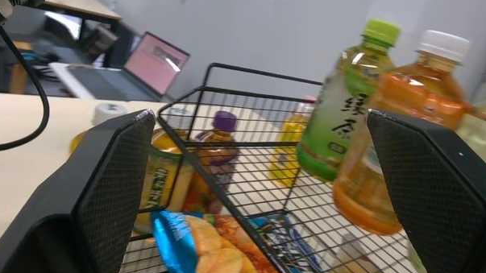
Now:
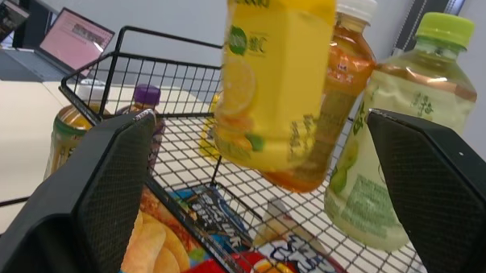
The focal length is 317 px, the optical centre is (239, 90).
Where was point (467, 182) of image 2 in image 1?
on the gripper
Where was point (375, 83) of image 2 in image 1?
[469, 128]
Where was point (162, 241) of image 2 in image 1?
[239, 268]
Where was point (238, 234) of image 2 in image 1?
[312, 269]
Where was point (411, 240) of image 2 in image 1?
on the gripper
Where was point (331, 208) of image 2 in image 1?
[415, 255]
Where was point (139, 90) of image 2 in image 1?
[217, 117]
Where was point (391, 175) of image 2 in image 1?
on the gripper
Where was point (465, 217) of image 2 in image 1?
on the gripper
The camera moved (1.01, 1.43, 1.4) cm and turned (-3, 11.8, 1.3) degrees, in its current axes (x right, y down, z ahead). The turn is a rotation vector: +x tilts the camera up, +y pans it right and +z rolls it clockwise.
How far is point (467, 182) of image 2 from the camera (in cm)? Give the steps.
Same point in image 1: it moves with the camera, so can't triangulate
Estimated depth ~ 6.2 cm
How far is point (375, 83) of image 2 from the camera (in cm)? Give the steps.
Same point in image 1: (469, 128)
Lens distortion: small
Without the rotation = (469, 128) rotated by (3, -11.8, -1.3) degrees = (381, 104)
Shift in y = 104 - 83 = 21 px
Pixels from centre = 104 - 90 = 14 px
Depth = (focal length * move down - pixels from centre * move ahead) / shift = (317 * 1.43 - 14 * 1.4) / 21 = (453.31 - 19.6) / 21 = 433.71 / 21 = 20.7 cm
